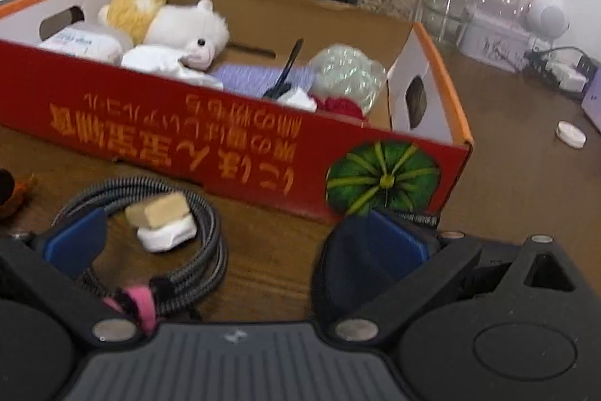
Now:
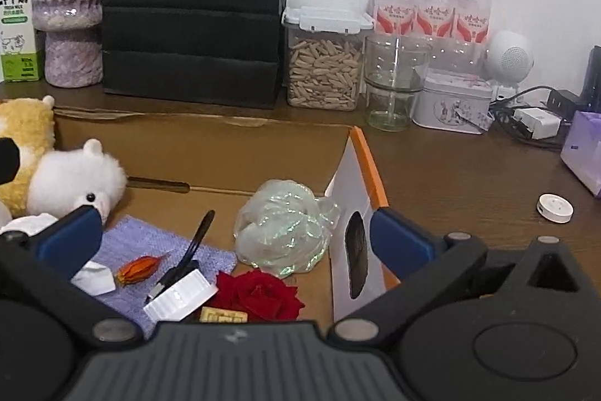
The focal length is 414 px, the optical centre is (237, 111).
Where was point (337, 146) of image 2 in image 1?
[403, 33]
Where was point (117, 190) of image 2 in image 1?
[221, 41]
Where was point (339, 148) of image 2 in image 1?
[405, 34]
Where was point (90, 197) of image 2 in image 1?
[201, 42]
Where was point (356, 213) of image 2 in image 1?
[418, 77]
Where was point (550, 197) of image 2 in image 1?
[568, 125]
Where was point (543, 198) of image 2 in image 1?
[562, 124]
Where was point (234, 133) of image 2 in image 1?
[321, 13]
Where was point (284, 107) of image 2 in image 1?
hidden
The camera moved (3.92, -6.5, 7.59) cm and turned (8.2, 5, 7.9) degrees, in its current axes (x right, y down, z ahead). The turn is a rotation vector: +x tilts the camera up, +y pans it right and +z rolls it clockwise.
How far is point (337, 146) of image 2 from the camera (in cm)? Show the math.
Match in image 1: (403, 33)
Lens distortion: too large to triangulate
Estimated depth ≈ 32.4 cm
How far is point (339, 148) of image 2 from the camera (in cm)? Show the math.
Match in image 1: (405, 34)
Lens distortion: too large to triangulate
Estimated depth ≈ 32.4 cm
